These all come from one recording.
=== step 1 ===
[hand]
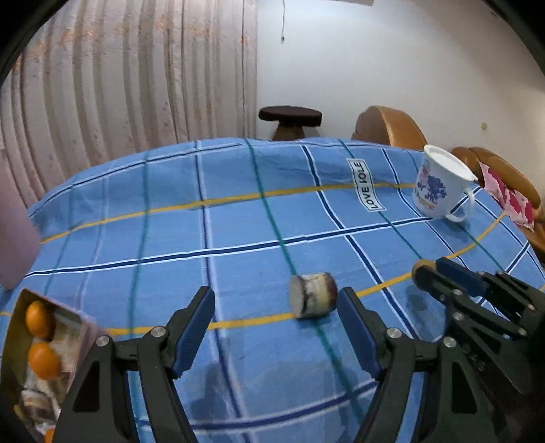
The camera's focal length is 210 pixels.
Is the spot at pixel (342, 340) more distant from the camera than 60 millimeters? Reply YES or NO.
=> YES.
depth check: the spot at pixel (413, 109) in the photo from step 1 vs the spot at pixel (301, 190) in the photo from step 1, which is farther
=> The spot at pixel (413, 109) in the photo from step 1.
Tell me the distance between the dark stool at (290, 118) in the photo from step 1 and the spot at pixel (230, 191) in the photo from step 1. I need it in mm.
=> 1766 millimeters.
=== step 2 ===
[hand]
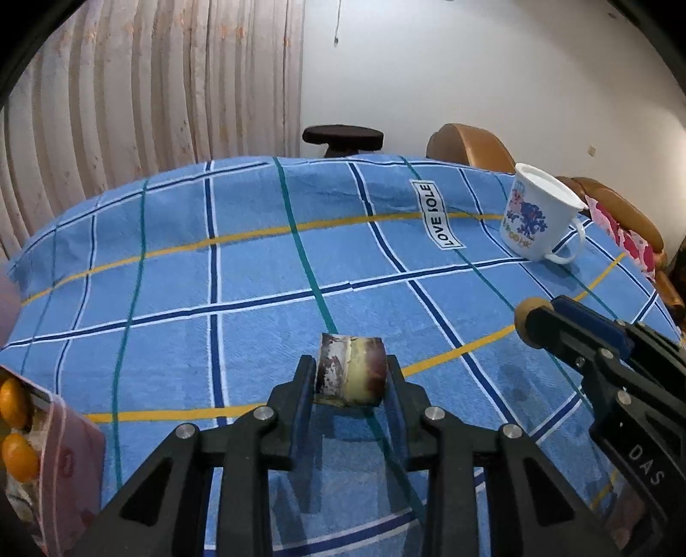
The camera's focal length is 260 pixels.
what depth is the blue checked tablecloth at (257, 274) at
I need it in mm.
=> 201 millimeters.
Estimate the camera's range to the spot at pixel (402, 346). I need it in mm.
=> 164 millimeters.
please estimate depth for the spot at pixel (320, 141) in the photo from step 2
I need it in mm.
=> 1673 millimeters.
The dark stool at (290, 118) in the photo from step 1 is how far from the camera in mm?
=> 1697 millimeters.
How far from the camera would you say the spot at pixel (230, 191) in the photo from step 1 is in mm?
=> 260 millimeters.
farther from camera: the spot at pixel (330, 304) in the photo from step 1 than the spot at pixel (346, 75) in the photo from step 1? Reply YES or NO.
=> NO.
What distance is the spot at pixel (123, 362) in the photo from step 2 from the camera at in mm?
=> 129 millimeters.
